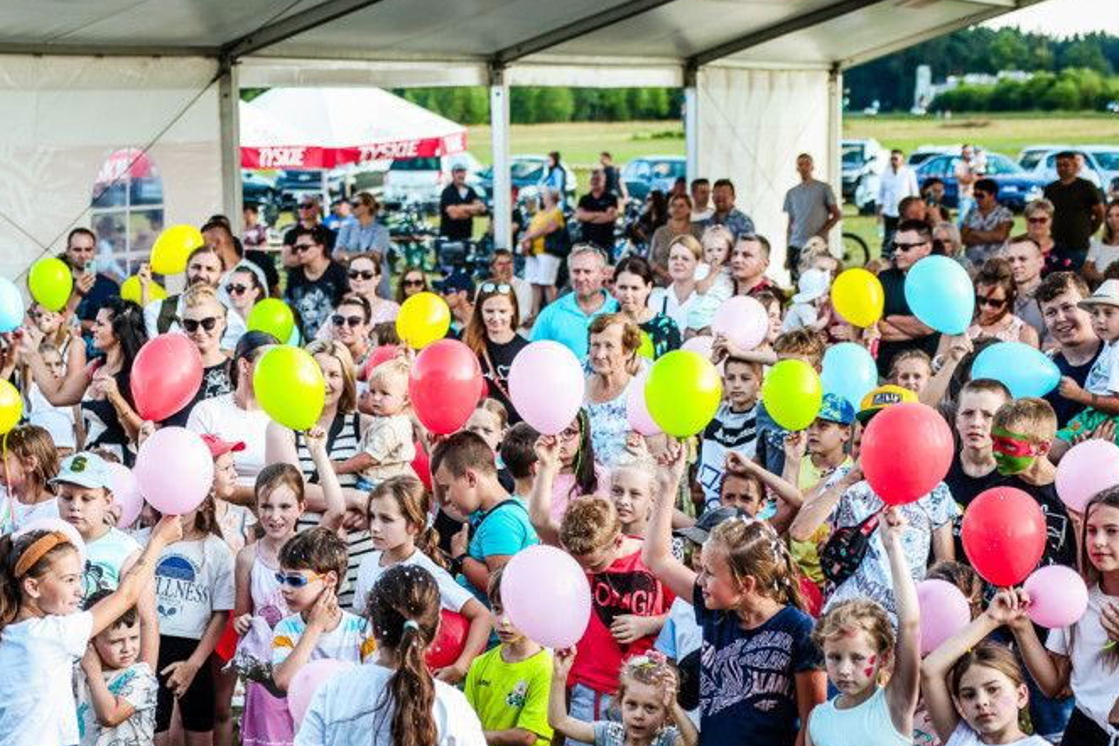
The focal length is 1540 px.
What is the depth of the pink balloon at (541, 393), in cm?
497.3
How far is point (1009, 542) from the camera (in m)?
3.91
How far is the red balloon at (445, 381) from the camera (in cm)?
545.3
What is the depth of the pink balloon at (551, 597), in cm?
392.0
